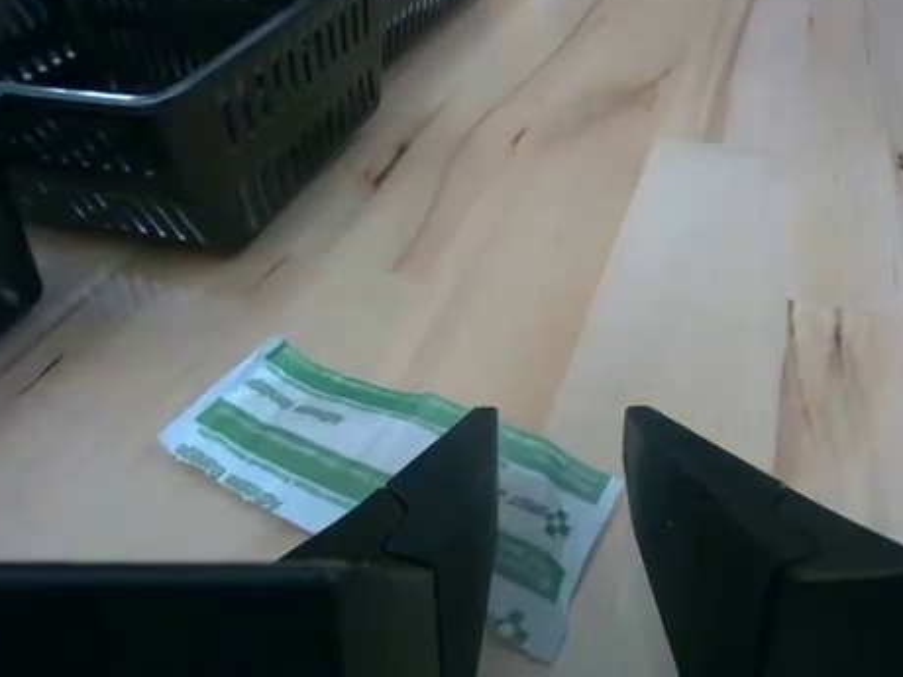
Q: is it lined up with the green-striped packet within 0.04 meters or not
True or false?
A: false
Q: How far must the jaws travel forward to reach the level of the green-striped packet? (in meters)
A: around 0.020 meters
